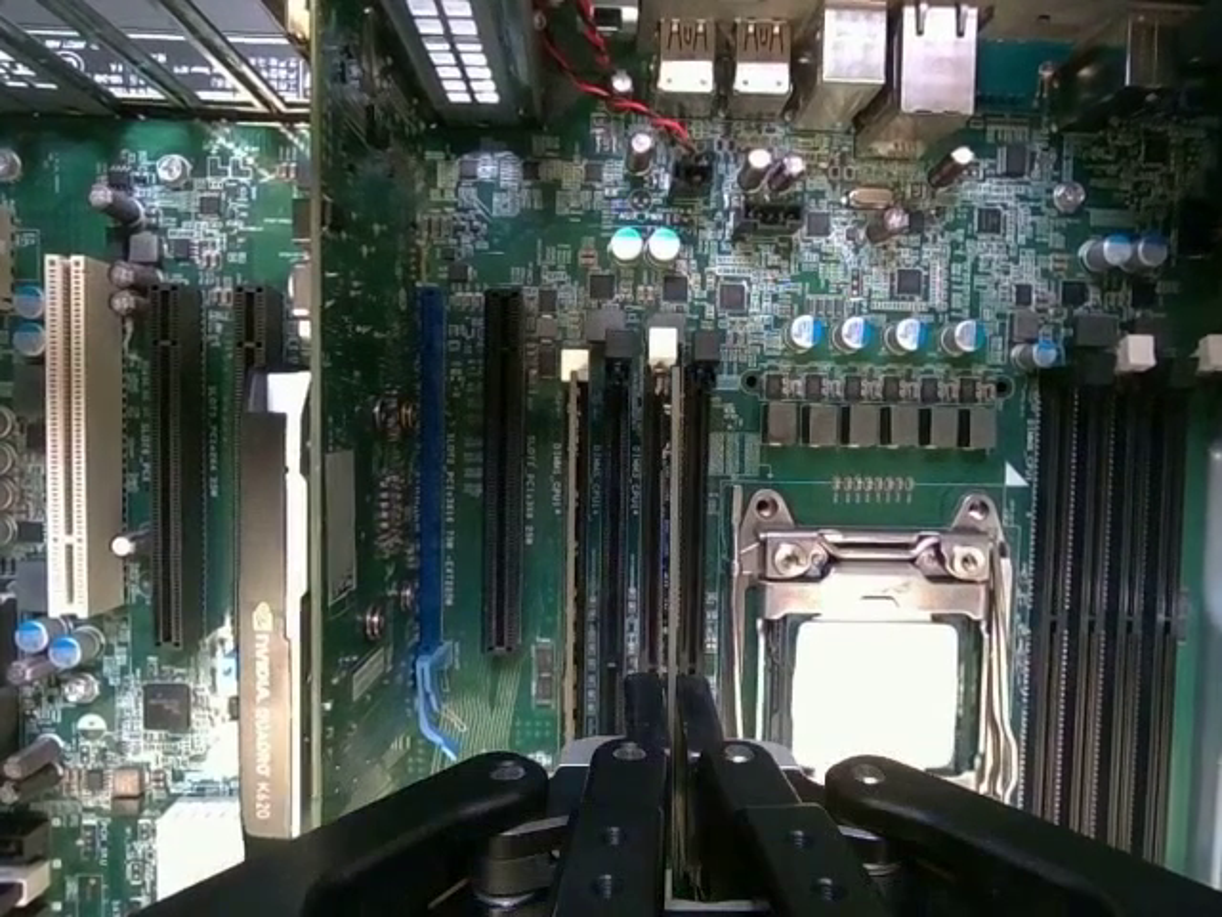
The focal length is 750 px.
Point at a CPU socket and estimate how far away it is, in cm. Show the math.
Position in the image: (869, 631)
Edge pixels: (734, 641), (1009, 646)
Apparent size = √((1009 - 734)² + (646 - 641)²) = 275 px
Actual size ≈ 7.1 cm
Distance from the camera = focal length × actual size / apparent size = 750 × 7.1 / 275 = 19.4 cm
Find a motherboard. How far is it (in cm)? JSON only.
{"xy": [478, 211], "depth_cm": 19.0}
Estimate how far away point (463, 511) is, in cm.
19.3
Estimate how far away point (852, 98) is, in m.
0.171
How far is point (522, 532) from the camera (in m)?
0.193
